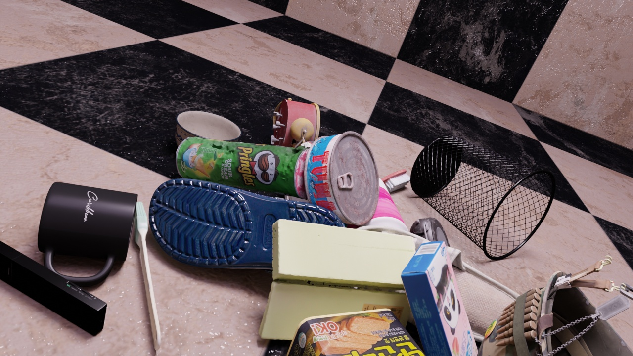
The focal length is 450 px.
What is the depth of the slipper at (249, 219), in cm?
58.6
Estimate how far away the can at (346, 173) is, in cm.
63.4
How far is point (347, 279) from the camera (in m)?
0.498
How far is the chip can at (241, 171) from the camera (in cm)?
67.6
